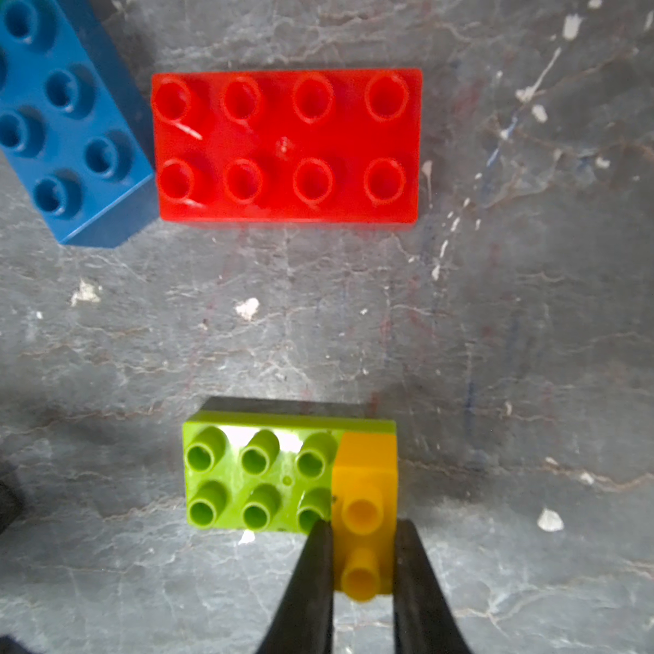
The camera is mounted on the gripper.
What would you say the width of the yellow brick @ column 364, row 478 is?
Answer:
15 mm
